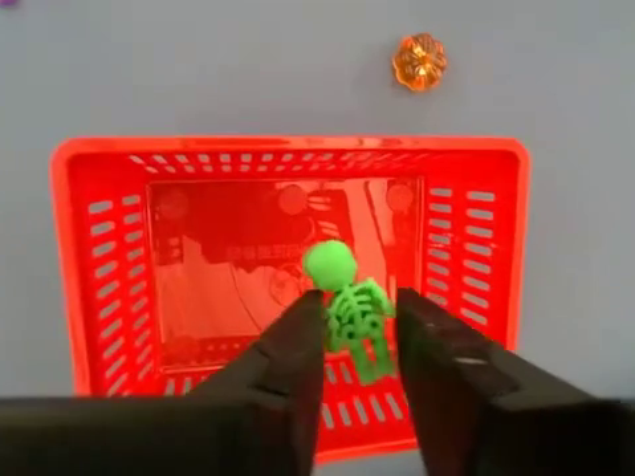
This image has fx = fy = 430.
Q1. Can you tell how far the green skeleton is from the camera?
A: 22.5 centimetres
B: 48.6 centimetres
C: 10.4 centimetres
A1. C

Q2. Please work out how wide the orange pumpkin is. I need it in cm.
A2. 2.4 centimetres

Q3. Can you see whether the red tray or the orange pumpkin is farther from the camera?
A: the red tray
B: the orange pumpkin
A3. B

